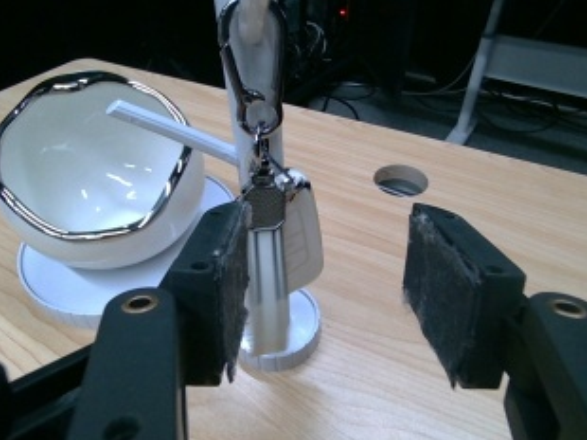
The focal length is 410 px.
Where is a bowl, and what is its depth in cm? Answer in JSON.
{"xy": [95, 181], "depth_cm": 31.3}
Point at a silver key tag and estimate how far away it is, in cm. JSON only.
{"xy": [302, 226], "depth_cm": 17.9}
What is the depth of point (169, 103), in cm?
28.3
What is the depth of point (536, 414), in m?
0.065
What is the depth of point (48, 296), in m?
0.279
